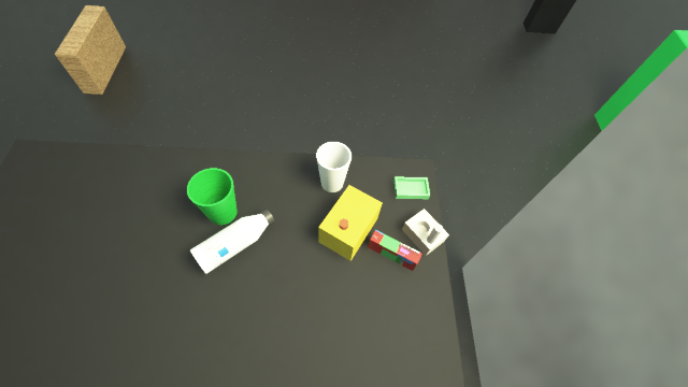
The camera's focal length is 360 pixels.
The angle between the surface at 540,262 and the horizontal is 90 degrees.
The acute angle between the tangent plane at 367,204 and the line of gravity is 90 degrees.
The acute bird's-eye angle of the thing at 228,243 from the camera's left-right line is 40 degrees.
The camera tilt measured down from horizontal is 59 degrees.
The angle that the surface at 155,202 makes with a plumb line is 90 degrees.
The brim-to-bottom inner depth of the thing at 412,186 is 1 cm.
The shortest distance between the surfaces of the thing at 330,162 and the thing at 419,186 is 11 cm.
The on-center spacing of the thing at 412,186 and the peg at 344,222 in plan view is 19 cm.
